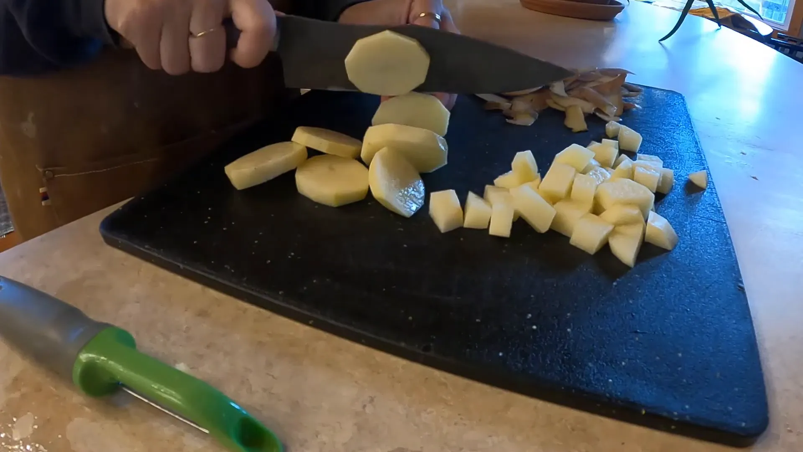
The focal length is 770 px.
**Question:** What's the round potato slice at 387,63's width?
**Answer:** 5.8 centimetres.

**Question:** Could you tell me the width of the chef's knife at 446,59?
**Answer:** 4.6 centimetres.

